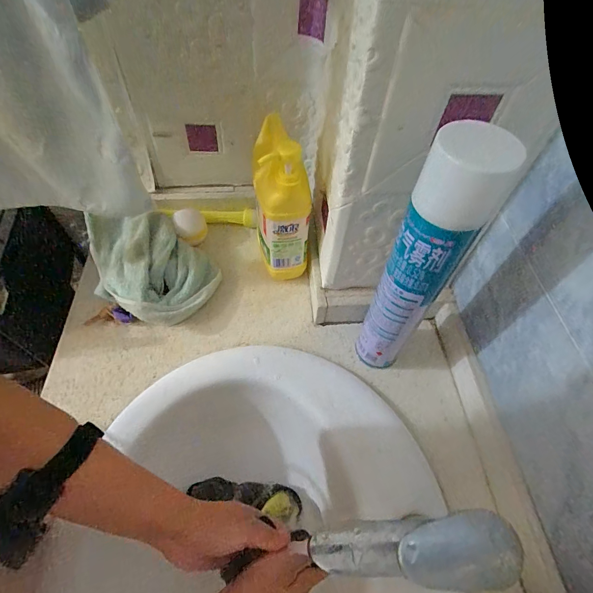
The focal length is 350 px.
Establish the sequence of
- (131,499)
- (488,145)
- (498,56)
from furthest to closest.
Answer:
(131,499), (498,56), (488,145)

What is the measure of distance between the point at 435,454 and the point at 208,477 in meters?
0.32

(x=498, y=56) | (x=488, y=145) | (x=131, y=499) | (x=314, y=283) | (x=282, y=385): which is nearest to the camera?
(x=488, y=145)

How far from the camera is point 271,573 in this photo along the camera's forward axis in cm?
32.7

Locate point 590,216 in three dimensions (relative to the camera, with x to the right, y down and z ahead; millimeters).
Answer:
(254, -69, 299)

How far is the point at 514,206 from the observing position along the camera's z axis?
1.294ft

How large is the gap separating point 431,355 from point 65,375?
532 millimetres

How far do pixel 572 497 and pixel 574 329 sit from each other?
163 millimetres

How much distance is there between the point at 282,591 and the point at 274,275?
0.41 meters

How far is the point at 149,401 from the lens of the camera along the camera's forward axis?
471mm

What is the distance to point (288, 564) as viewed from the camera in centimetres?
33.0

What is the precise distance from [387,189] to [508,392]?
0.933 ft

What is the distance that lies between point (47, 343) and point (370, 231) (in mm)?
564

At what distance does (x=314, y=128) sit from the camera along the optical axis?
0.55 metres

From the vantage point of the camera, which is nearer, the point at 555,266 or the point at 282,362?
the point at 555,266

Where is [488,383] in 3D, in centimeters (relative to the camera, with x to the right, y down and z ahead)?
(25.0, 11.4, 45.3)

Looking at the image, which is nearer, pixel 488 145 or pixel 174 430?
pixel 488 145

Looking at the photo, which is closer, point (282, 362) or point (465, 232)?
point (465, 232)

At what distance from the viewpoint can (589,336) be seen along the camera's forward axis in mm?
306

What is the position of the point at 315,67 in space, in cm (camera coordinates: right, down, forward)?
(2.6, -30.9, 46.9)

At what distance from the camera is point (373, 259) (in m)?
0.46

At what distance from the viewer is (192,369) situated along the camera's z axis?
1.620ft

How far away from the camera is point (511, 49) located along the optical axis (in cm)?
27.2
